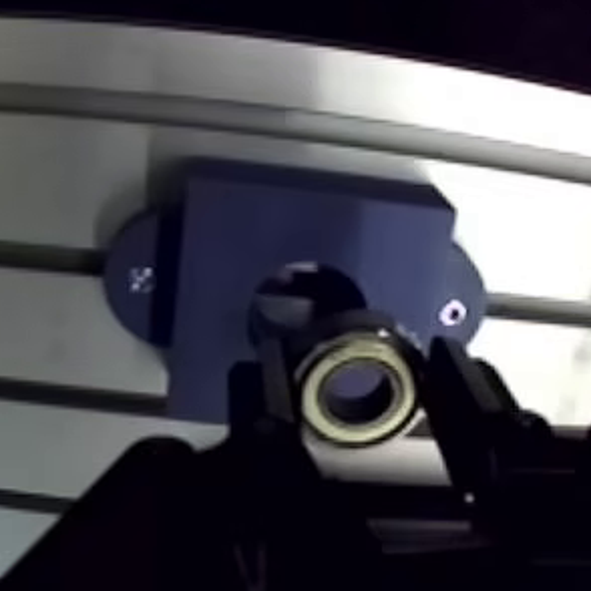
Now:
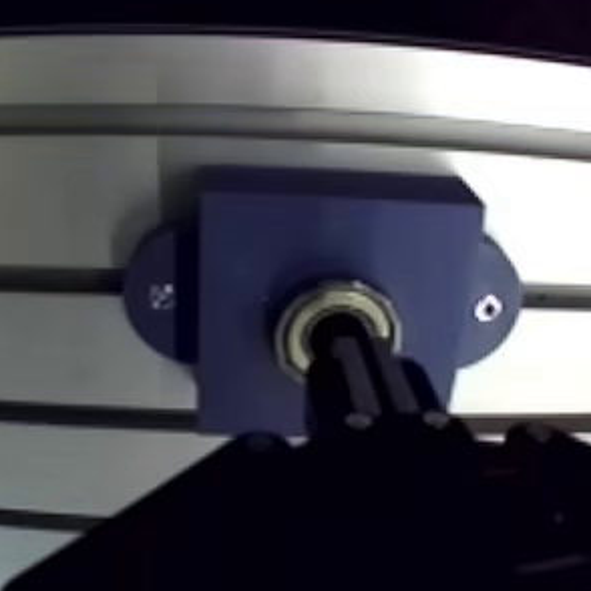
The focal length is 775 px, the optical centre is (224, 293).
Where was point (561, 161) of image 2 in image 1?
[532, 178]
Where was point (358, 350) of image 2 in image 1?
moved
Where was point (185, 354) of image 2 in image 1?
[160, 338]
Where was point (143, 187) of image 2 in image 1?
[131, 173]
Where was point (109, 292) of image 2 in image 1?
[90, 273]
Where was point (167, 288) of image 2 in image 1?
[146, 272]
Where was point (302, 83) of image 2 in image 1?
[293, 85]
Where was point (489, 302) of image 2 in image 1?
[454, 307]
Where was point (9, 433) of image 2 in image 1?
out of view
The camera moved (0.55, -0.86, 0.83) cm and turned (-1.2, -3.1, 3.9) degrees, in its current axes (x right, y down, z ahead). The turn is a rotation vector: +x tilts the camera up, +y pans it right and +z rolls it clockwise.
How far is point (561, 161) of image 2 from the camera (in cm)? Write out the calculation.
In image 1: (532, 178)
Lens distortion: too large to triangulate
Depth ≈ 21.1 cm
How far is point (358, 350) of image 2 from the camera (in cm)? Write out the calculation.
In image 1: it moved, so can't triangulate
Depth ≈ 16.7 cm
